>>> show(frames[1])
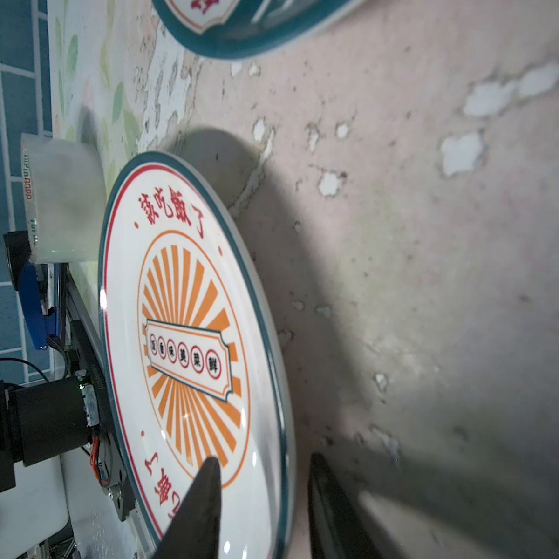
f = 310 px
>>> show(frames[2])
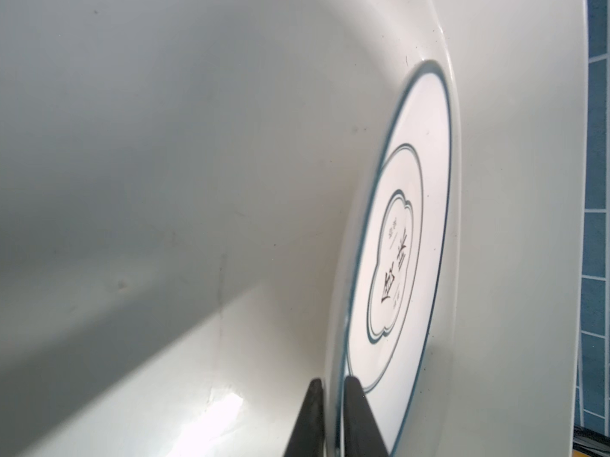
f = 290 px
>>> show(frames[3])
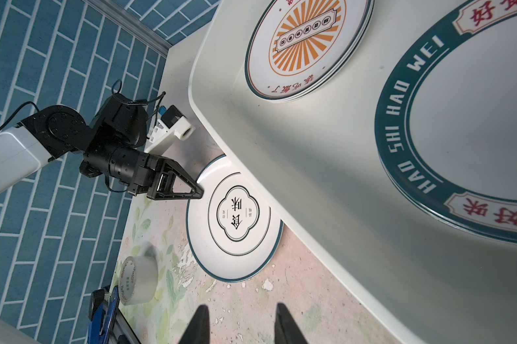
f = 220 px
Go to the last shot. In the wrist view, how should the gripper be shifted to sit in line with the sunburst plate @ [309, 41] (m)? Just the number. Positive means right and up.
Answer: [0.100, 0.119]
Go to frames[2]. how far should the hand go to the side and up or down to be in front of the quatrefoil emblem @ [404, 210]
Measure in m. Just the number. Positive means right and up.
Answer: [0.046, 0.016]
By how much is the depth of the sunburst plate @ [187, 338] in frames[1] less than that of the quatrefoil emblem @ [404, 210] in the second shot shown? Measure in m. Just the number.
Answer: 0.031
